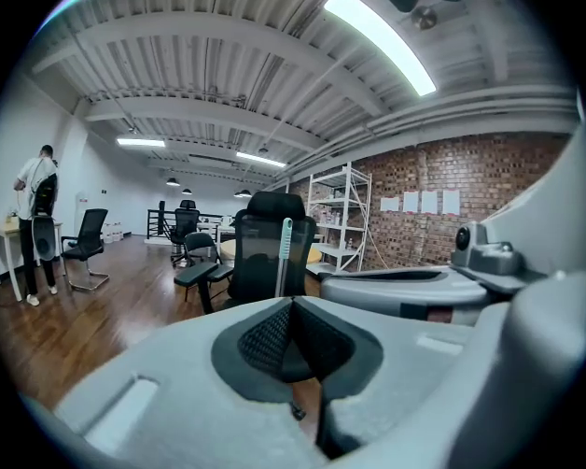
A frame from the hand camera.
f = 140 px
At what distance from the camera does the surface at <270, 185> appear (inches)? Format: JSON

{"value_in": 223.1}

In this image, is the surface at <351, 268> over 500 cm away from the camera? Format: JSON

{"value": false}

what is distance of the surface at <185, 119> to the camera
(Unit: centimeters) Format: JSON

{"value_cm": 167.6}

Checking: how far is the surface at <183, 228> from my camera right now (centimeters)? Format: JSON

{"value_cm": 254.4}

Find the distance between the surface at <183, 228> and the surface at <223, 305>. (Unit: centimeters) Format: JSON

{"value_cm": 272.2}

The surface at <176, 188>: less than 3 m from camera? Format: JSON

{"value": false}

